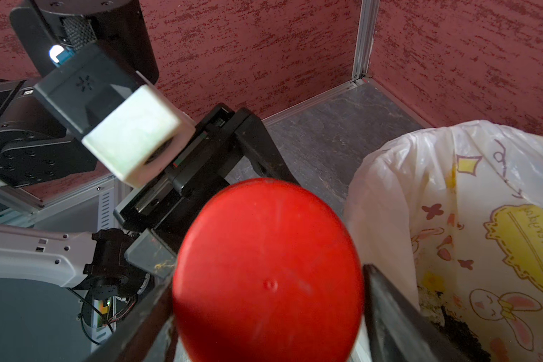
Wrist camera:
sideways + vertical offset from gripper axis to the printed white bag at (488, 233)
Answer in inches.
right 9.1 inches, then down 4.1 inches

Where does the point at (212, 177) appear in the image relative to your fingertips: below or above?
above

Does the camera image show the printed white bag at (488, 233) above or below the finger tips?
above

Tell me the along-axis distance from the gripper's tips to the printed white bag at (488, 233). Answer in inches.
about 5.1 inches

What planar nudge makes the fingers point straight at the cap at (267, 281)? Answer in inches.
left 0.1 inches, then up 0.7 inches

